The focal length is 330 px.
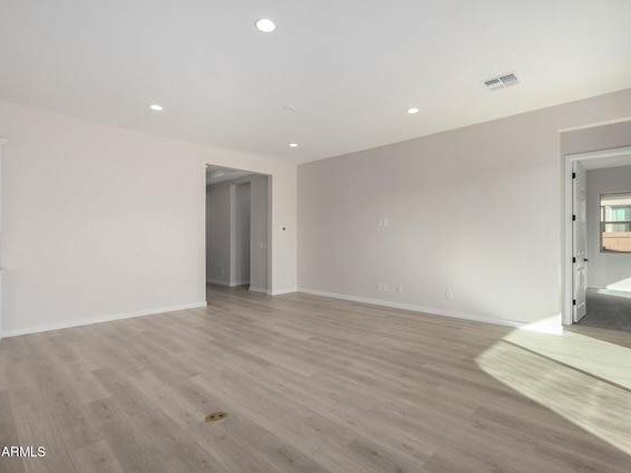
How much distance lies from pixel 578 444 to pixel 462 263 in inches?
131

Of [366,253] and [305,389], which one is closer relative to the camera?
[305,389]

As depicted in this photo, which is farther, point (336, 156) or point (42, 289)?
point (336, 156)

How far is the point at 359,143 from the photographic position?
6070mm

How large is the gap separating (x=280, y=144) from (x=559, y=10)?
14.5 ft

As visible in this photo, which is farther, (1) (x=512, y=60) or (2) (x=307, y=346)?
(2) (x=307, y=346)

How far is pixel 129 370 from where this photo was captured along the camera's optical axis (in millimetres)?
3161

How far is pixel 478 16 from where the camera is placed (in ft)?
8.16

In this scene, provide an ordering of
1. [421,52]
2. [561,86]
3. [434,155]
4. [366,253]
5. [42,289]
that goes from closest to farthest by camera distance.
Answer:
[421,52] < [561,86] < [42,289] < [434,155] < [366,253]

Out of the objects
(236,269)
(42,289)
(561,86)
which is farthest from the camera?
(236,269)

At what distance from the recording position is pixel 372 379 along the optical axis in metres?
2.93

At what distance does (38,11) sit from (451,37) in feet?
10.6

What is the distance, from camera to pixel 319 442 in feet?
6.69

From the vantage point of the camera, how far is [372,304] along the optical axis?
20.7ft

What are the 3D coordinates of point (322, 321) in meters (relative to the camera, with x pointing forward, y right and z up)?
(4.99, 0.11, -1.30)

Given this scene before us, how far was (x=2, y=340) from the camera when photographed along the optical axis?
4.12 meters

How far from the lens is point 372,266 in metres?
6.39

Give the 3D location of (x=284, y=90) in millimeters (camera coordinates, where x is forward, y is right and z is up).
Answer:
(3783, -351, 1681)

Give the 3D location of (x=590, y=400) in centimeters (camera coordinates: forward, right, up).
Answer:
(252, 215, -128)

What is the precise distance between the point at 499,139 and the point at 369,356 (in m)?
3.64

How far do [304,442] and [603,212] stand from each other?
9.36 meters

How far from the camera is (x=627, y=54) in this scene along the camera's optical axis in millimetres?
3030

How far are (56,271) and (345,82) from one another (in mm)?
4595
